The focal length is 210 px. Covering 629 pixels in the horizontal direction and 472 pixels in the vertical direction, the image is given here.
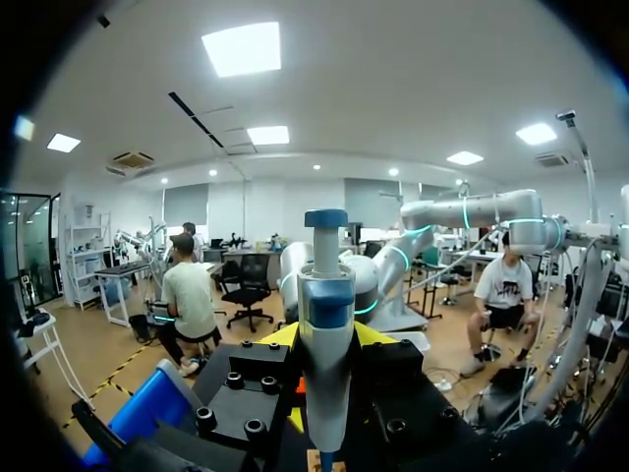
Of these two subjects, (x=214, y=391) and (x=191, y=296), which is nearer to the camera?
(x=214, y=391)

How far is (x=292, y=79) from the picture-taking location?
4.976 feet

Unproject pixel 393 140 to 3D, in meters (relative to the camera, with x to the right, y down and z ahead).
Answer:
(1.157, -1.760, 3.018)

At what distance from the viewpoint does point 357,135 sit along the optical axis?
2950 millimetres

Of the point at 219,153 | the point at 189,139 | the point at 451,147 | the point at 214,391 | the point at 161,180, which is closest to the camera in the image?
the point at 214,391

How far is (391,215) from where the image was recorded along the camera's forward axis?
566.9 cm

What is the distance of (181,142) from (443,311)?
4773 mm

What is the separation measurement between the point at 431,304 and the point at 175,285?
2.828 meters

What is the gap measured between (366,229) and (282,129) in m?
3.612

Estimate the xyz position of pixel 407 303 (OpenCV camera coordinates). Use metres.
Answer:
(1.313, 0.904, 3.024)

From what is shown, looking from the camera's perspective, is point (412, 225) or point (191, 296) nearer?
point (412, 225)

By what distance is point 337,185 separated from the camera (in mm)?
5389

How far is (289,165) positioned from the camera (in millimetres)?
4160

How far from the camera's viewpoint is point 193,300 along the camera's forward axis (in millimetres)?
1304

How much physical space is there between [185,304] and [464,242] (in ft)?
17.512

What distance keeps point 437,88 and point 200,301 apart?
2942 mm

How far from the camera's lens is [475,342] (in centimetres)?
128.9

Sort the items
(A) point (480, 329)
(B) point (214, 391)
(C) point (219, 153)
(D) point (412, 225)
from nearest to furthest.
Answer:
(B) point (214, 391) < (D) point (412, 225) < (A) point (480, 329) < (C) point (219, 153)

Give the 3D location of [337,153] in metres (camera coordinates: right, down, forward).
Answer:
(0.256, -1.732, 3.658)

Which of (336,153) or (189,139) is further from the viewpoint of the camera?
(336,153)

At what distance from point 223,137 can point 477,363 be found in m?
4.148

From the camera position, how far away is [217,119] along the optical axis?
2.046 m

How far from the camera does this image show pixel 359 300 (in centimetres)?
42.0
